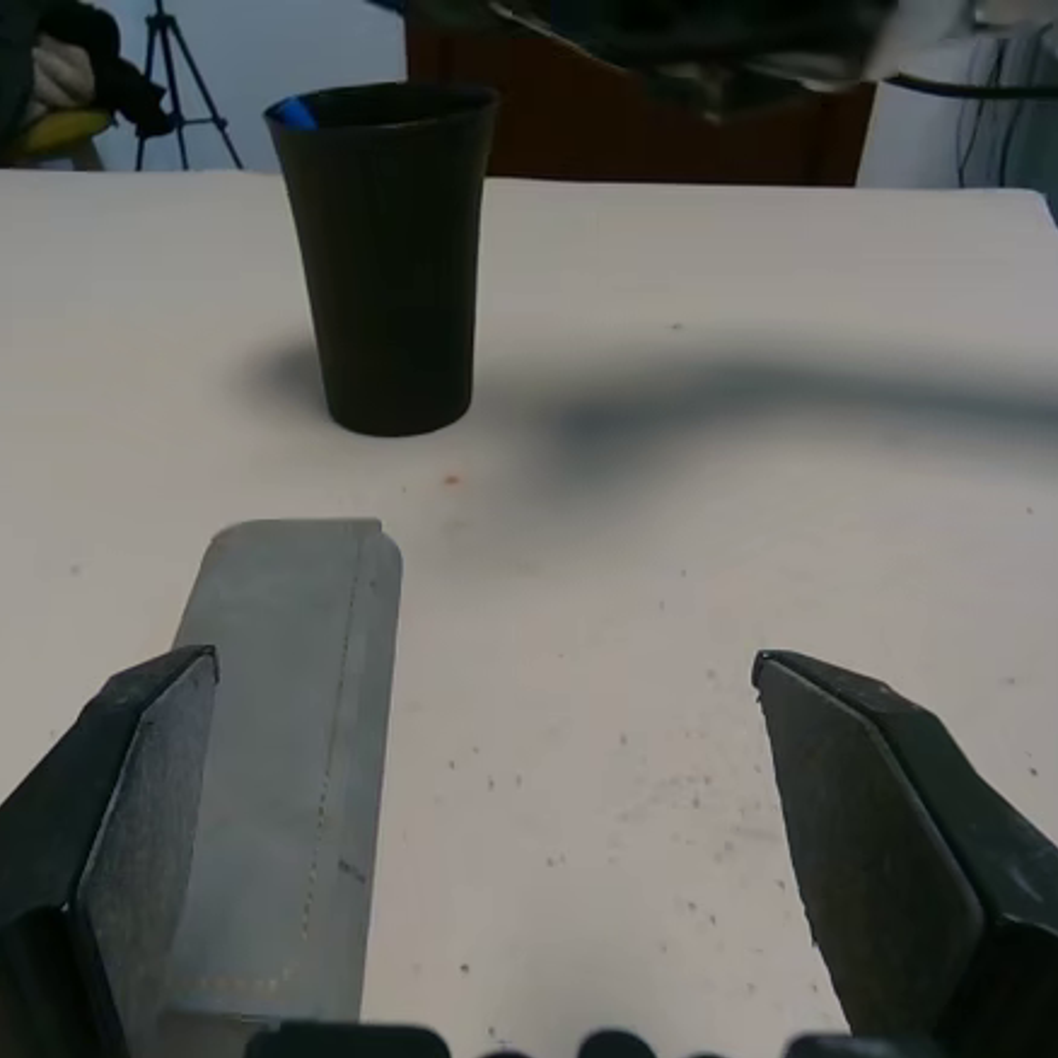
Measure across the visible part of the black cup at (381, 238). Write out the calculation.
Real size: about 13.1 cm
Opposite edges: (381, 85), (381, 433)
Size in the image = 433 - 85 = 348 px
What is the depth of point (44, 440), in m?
0.390
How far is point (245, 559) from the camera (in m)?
0.265
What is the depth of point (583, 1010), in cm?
18.0
